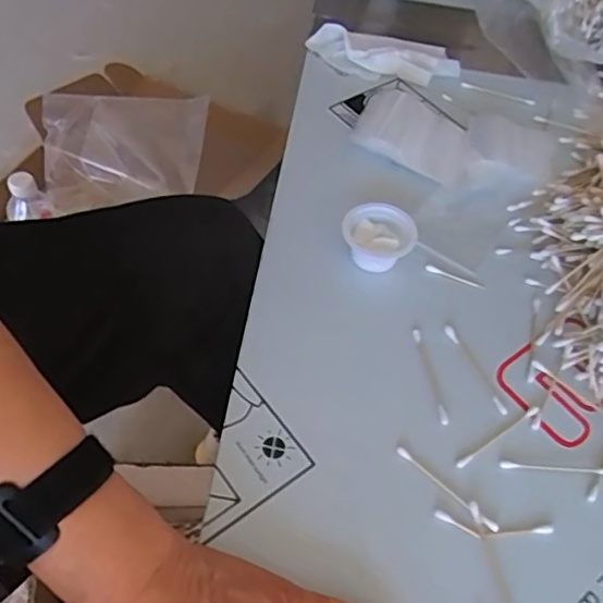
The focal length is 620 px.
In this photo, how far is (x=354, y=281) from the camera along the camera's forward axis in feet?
1.528

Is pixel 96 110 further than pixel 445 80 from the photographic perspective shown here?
Yes

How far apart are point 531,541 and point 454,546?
0.046m

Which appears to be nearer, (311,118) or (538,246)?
(538,246)

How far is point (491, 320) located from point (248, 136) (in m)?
0.900

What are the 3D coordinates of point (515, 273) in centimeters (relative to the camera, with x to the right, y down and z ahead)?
(16.4, -2.1, 47.4)

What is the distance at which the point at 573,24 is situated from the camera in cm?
60.0

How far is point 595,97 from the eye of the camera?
0.590 meters

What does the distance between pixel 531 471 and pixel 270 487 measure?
162 millimetres

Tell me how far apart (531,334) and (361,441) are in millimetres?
152

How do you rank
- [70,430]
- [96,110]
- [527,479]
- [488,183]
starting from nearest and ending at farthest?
[70,430]
[527,479]
[488,183]
[96,110]

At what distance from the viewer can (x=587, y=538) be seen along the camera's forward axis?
36.2 cm

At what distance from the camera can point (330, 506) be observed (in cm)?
36.5

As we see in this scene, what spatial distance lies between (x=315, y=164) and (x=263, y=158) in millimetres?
720

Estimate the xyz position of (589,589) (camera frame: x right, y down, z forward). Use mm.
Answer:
(162, 162, 346)

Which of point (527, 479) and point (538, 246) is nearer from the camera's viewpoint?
point (527, 479)

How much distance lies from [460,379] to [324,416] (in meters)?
0.098

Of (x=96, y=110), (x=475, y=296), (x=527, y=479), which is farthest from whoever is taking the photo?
(x=96, y=110)

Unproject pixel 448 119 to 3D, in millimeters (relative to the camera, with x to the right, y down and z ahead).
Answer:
(137, -169, 573)

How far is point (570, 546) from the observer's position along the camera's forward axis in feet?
1.176

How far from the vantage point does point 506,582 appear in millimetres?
343

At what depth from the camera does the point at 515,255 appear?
484 mm

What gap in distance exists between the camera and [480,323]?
440 mm
